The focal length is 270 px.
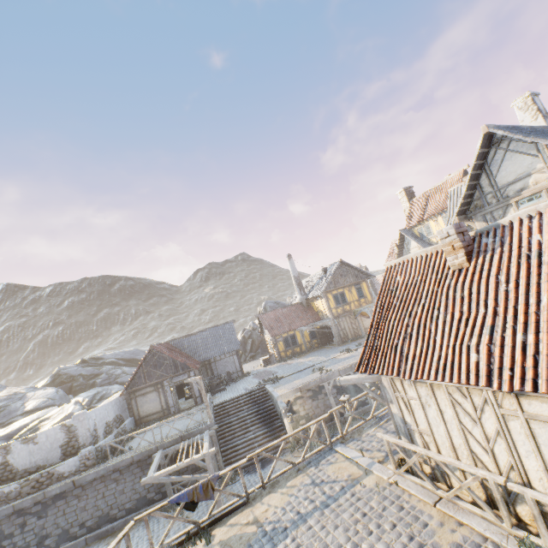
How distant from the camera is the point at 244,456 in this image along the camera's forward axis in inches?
709

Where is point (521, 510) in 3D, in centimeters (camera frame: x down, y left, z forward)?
(468, -490, 541)

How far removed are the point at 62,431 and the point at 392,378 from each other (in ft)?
65.8

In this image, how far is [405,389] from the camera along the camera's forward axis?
737 centimetres

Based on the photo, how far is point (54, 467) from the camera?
1582 cm

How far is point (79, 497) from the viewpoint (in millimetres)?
15539

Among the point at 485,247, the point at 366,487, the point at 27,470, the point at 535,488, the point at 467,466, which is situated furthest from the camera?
the point at 27,470

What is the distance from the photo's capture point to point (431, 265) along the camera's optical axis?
8.45m

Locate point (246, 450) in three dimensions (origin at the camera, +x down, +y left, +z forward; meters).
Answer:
(11.83, 1.86, 18.33)

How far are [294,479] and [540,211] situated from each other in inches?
411

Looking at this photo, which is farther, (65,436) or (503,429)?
(65,436)

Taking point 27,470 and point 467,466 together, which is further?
point 27,470

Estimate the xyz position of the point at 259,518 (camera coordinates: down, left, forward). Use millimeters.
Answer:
(7165, 439, 8031)

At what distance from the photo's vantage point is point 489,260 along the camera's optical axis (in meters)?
6.77

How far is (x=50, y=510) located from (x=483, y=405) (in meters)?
21.8

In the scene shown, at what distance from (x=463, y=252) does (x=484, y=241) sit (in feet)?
1.85

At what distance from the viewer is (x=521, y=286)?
5777 mm

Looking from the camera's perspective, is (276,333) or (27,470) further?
(276,333)

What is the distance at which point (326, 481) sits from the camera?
28.5ft

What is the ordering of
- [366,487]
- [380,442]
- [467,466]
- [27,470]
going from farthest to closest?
1. [27,470]
2. [380,442]
3. [366,487]
4. [467,466]

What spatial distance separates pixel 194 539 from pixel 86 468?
12.5 m

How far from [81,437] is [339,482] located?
16876 mm

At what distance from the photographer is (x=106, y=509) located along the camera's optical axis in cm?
1555
